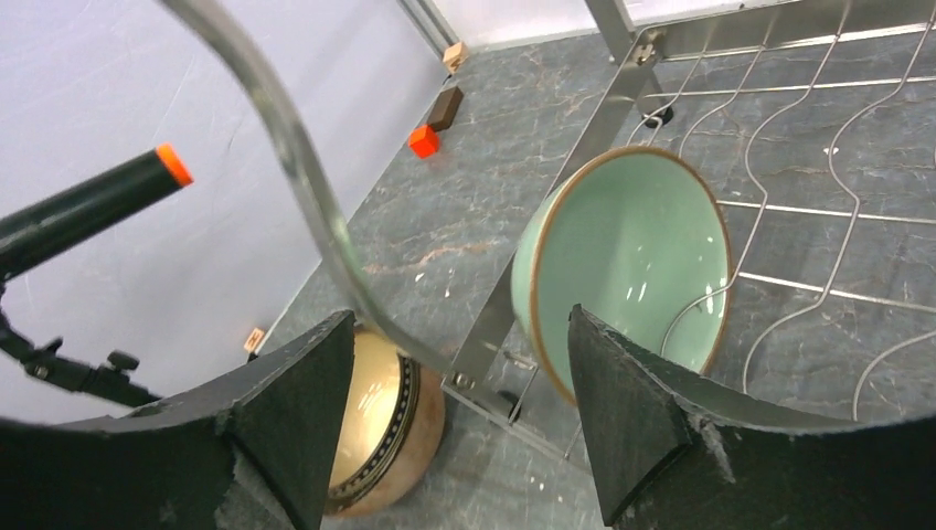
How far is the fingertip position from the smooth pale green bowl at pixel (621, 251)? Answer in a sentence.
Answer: The straight-line distance between the gripper tips and the smooth pale green bowl at pixel (621, 251) is 11.9 cm.
